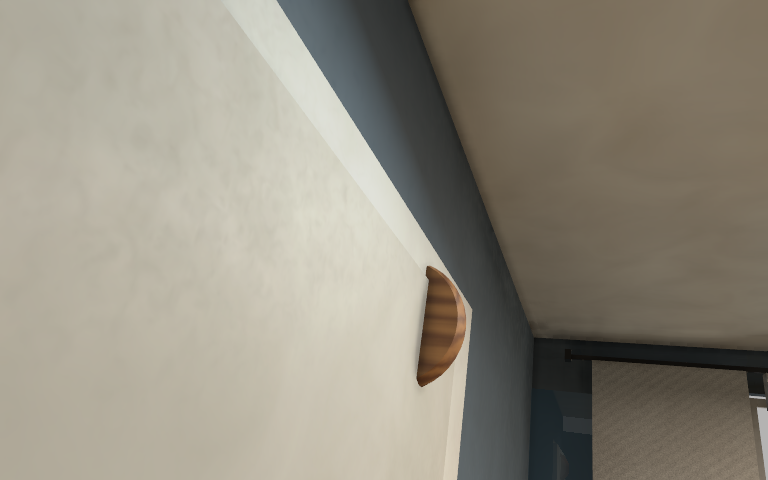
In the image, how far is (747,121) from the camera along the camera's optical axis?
1467 millimetres

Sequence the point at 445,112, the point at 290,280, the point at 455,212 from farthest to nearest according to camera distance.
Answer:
the point at 455,212 > the point at 445,112 > the point at 290,280

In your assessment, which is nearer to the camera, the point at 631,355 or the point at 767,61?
the point at 767,61

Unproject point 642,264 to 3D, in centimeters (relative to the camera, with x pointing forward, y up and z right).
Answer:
(241.2, -11.4, 120.0)

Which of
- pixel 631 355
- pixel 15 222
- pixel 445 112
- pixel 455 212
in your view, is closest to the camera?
pixel 15 222

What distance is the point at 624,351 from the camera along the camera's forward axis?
11.659ft

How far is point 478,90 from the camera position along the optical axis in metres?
1.522

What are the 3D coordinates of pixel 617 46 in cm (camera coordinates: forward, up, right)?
(129.9, 48.4, 58.4)

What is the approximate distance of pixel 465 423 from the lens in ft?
5.882

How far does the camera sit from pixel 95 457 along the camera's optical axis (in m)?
0.412

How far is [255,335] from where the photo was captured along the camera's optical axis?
60.8 centimetres

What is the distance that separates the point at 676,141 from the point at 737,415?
7.450 ft

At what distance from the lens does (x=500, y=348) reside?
2.465 m

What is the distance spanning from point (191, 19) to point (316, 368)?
1.541ft

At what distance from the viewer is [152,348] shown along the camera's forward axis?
1.530 ft

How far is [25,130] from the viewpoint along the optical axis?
1.193 ft

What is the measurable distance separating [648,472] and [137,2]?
138.48 inches

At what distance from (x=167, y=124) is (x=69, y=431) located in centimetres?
27.1

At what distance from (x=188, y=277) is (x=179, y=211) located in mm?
65

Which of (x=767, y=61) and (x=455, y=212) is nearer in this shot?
(x=767, y=61)

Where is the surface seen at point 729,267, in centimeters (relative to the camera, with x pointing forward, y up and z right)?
(230.3, -12.2, 153.2)

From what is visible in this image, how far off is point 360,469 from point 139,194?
623mm

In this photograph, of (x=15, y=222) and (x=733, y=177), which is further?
(x=733, y=177)
